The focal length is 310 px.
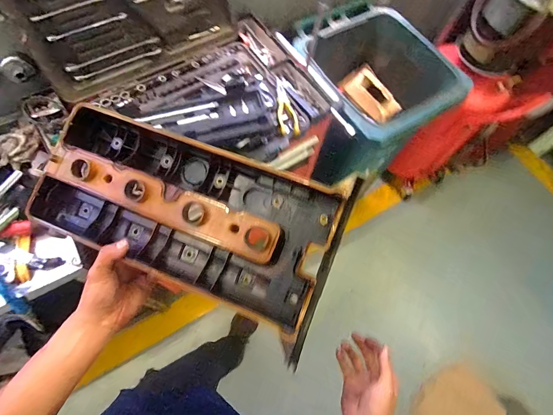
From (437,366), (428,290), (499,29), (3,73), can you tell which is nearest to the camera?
(3,73)

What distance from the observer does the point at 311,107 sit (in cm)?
86.0

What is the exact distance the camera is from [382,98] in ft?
4.026

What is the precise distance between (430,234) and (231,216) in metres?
1.833

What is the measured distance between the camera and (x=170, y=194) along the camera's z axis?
442 mm

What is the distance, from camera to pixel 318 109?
86.9cm

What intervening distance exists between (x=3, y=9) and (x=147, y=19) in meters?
0.279

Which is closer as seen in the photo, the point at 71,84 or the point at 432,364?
the point at 71,84

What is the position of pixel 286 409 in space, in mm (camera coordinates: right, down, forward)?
(43, 864, 1340)

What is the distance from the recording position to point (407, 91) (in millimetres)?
1264

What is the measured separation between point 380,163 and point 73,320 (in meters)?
1.200

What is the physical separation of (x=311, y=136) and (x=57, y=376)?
0.764m

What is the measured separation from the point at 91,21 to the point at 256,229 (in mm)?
674

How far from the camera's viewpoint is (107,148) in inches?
19.55

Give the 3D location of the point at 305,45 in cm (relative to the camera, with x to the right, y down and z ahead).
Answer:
(10.0, -55.6, 107.6)

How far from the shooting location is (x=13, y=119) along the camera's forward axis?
2.728ft

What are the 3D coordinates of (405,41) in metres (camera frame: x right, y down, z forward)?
(0.491, -0.631, 1.185)

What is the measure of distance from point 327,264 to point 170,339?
134.4 cm

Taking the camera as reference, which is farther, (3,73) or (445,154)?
(445,154)

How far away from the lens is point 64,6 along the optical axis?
26.45 inches

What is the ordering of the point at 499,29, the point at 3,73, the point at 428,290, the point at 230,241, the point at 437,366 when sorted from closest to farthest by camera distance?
the point at 230,241, the point at 3,73, the point at 499,29, the point at 437,366, the point at 428,290

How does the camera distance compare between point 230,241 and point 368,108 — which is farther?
point 368,108

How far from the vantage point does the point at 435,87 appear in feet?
3.960
